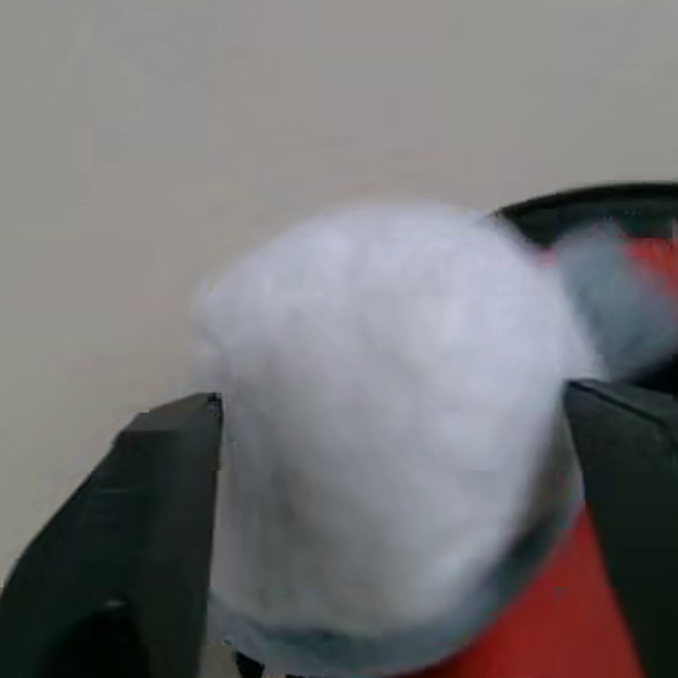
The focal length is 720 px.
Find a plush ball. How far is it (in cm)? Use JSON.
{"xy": [389, 351], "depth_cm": 10.0}
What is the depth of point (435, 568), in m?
0.099
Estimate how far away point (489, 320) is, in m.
0.102
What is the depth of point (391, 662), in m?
0.104
